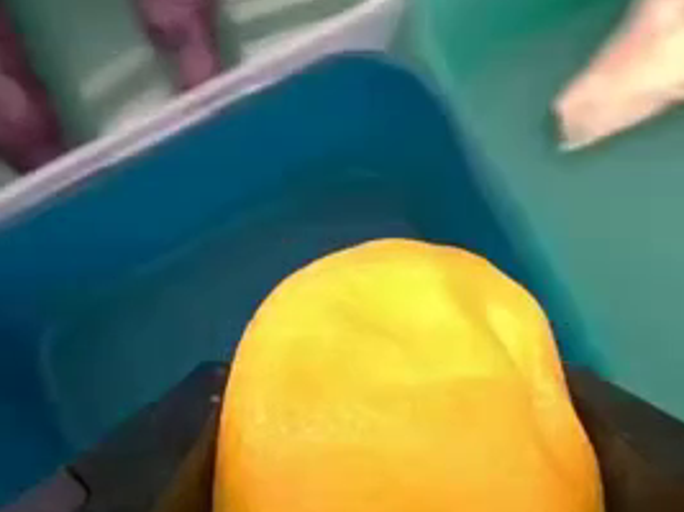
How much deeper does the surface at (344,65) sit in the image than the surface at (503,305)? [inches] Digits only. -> 2.7
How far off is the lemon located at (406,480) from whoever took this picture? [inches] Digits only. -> 3.0
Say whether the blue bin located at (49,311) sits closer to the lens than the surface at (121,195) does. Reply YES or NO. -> NO
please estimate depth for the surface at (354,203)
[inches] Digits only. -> 8.6
